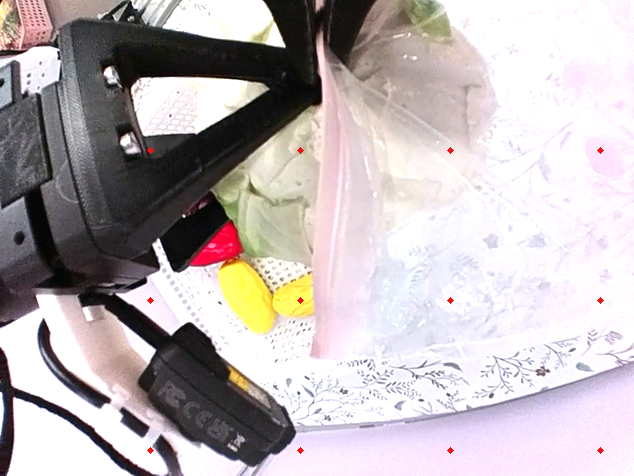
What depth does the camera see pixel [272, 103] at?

approx. 8.7 cm

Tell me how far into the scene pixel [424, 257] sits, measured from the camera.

approx. 36.2 cm

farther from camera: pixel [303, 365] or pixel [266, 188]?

pixel [303, 365]

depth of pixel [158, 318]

approx. 55.6 cm

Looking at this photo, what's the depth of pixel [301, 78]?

approx. 8.6 cm

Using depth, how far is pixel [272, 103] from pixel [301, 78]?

approx. 1.1 cm

